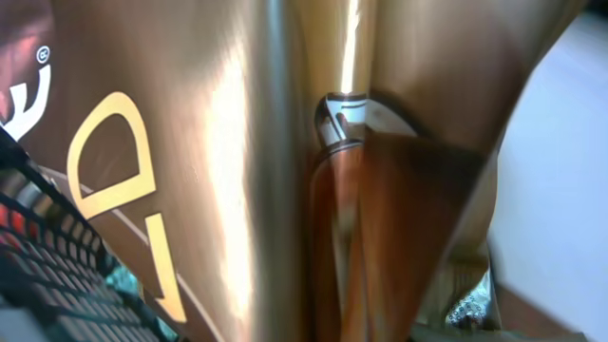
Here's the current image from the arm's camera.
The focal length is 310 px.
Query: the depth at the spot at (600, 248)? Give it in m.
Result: 0.407
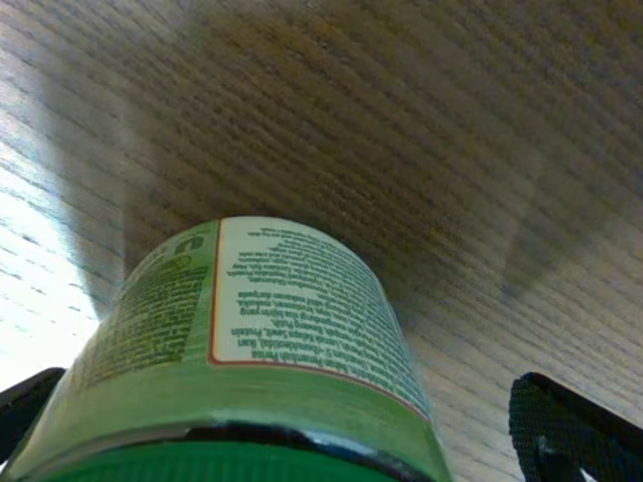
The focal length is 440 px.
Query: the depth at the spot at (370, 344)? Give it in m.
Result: 0.070
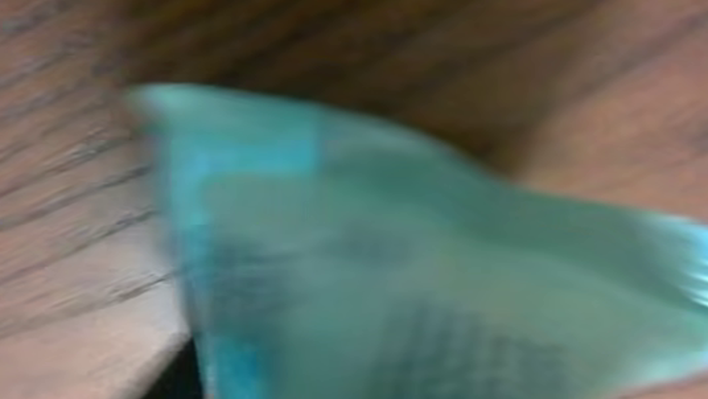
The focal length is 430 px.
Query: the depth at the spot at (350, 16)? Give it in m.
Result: 0.069
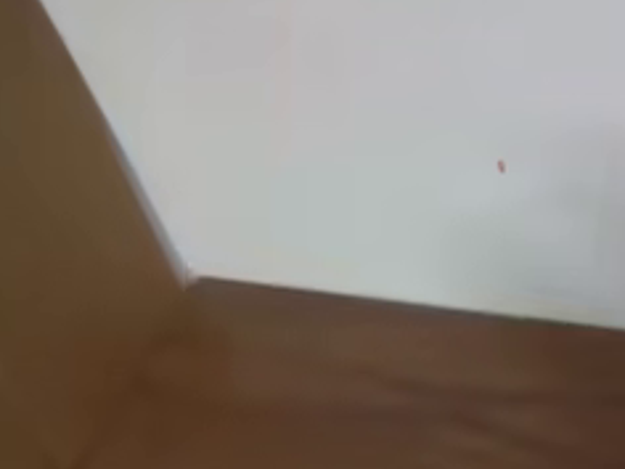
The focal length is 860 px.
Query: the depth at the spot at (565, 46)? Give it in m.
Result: 0.544
